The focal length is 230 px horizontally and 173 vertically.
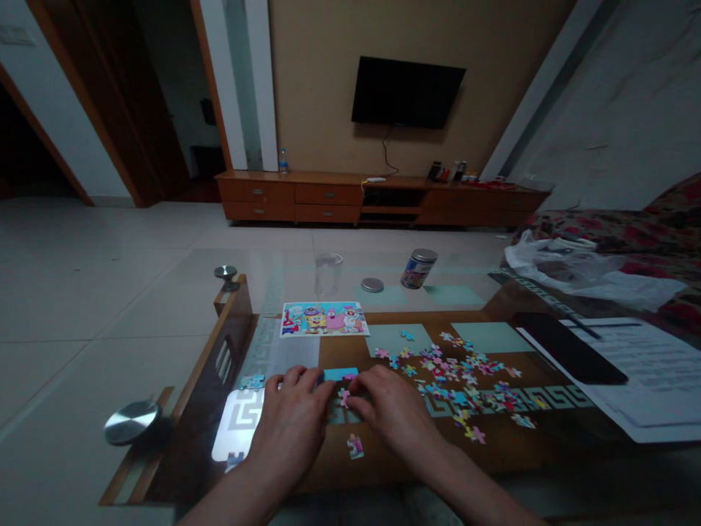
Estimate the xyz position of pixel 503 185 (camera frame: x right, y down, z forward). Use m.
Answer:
(1.166, -0.789, 1.840)

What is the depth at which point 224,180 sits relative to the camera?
1.32m

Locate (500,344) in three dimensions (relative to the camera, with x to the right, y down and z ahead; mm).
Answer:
(270, 195, 442)

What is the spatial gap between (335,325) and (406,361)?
0.14m

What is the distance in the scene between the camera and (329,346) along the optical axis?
0.72 meters

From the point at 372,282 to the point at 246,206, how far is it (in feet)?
4.31

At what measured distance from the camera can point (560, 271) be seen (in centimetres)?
62.7

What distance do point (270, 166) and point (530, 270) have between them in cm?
174.5

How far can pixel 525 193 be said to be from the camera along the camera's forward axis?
1.89 meters

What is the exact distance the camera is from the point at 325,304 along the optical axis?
18.35 inches

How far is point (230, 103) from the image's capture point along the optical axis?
52.13 inches

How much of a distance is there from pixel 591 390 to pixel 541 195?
2129 mm

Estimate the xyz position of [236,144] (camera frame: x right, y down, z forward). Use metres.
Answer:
(-0.797, -1.090, 1.501)

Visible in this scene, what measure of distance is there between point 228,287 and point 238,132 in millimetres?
1581

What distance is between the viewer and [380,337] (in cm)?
42.0

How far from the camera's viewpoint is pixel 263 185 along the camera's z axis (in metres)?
1.39

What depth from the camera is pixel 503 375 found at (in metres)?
0.38

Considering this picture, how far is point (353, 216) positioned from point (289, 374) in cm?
152.2
